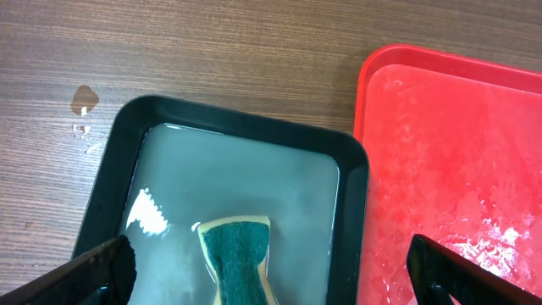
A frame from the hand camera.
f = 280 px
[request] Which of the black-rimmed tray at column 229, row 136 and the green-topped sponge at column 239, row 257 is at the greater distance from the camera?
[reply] black-rimmed tray
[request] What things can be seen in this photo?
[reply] A black-rimmed tray holding liquid, a green and pale yellow sponge, a wet red tray, a tabletop with a few drops on it, and two dark gripper fingers.
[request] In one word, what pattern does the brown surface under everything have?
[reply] Woodgrain
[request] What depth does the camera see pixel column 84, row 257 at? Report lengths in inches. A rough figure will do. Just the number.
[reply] 3
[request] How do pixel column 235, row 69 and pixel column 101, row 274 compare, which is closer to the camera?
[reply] pixel column 101, row 274
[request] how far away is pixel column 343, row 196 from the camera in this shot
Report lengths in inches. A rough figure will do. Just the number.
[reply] 9
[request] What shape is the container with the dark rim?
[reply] It looks like a rectangle with rounded corners.
